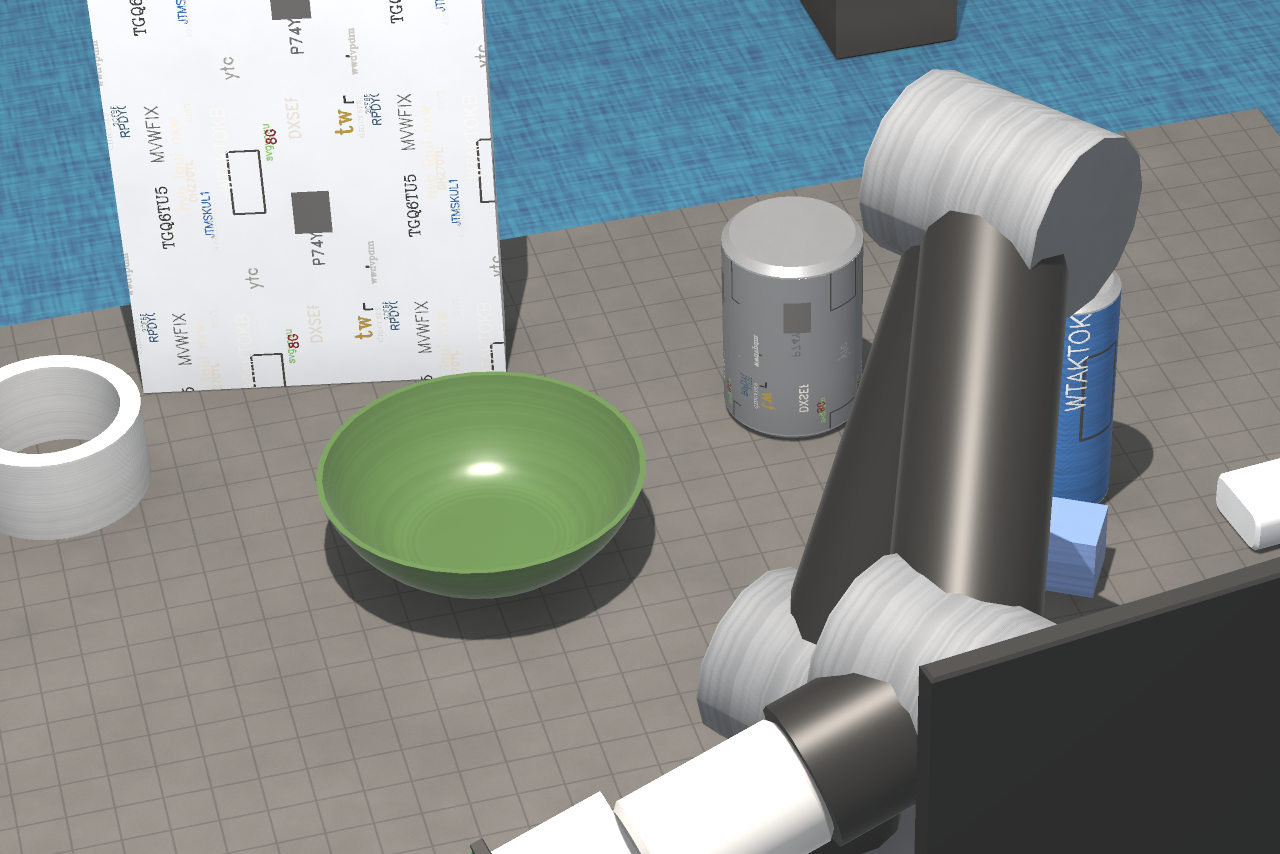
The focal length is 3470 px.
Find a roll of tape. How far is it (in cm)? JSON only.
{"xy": [80, 472], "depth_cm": 177.4}
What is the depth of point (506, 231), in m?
3.235
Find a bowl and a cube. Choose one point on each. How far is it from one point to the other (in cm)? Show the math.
Bowl: pixel (481, 482), depth ~ 181.2 cm
Cube: pixel (1076, 546), depth ~ 171.5 cm
Offset across the image ~ 30.0 cm
Depth offset = 181.2 - 171.5 = 9.7 cm
Straight-line distance = sqrt(offset across the image**2 + depth offset**2) = sqrt(30.0**2 + 9.7**2) = 31.5 cm
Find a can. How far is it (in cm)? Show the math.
Position in the image: (792, 315)
Edges: (792, 196), (792, 437)
Size in pixels = 437 - 196 = 241 px
Physical size ~ 12.7 cm
Distance = focal length * physical size / size in pixels = 3470 * 12.7 / 241 = 182.9 cm
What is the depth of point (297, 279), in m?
1.852
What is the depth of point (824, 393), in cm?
182.6
